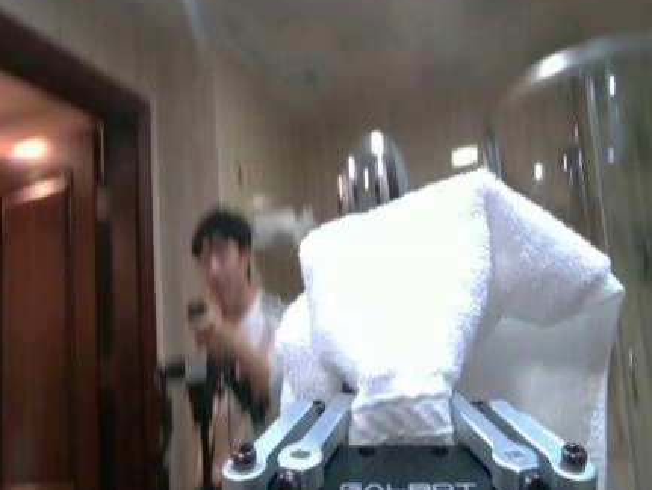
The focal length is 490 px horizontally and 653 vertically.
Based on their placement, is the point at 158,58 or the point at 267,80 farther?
the point at 267,80

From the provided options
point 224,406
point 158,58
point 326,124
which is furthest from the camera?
point 326,124

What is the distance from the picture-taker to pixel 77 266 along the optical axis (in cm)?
194.8

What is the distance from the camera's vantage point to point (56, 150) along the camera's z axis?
202.7cm

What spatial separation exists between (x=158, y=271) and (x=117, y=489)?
0.608 metres

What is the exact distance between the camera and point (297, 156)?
2735 millimetres

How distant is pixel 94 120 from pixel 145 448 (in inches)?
37.24

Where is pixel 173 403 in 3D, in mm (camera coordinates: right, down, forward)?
(-454, 357, 1525)

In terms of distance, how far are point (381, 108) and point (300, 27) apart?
829 mm

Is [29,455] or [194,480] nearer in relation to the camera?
[194,480]

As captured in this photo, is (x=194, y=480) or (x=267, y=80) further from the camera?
(x=267, y=80)

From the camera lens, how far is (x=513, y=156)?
2.538 meters

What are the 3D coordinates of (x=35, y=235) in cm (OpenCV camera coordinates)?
(-113.9, -3.2, 202.2)

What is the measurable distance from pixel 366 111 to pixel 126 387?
5.484 feet

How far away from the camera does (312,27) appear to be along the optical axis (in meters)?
2.079

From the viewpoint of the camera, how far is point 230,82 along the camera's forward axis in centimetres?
211.3

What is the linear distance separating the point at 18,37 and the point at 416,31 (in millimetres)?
1510

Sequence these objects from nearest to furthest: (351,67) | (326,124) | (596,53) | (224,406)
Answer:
(224,406) → (596,53) → (351,67) → (326,124)

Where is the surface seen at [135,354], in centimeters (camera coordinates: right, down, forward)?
(-68.4, 29.6, 184.2)

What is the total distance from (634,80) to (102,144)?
2.109m

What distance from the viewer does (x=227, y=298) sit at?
5.343 ft

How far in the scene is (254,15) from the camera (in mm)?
1983

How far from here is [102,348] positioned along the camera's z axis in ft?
6.182
